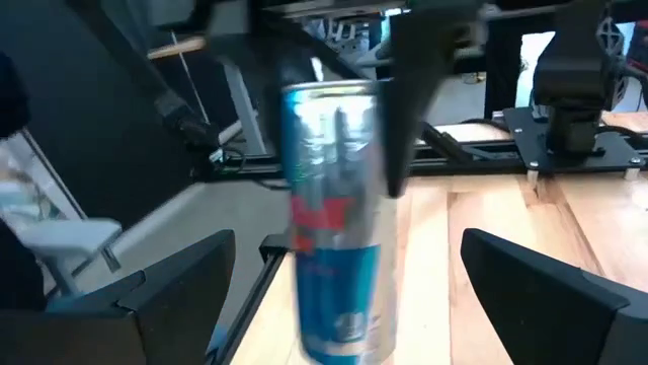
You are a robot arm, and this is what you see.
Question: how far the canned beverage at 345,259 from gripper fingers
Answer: 27 millimetres

